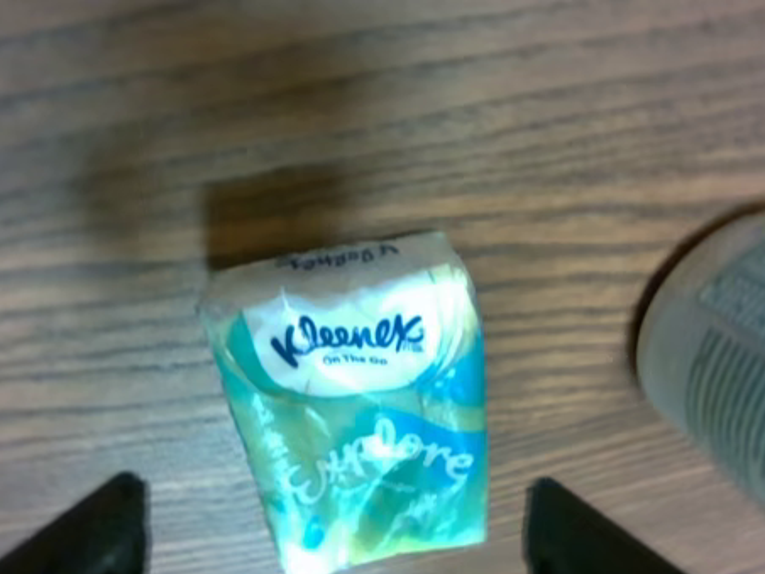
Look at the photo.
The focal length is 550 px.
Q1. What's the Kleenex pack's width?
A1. 5.0 centimetres

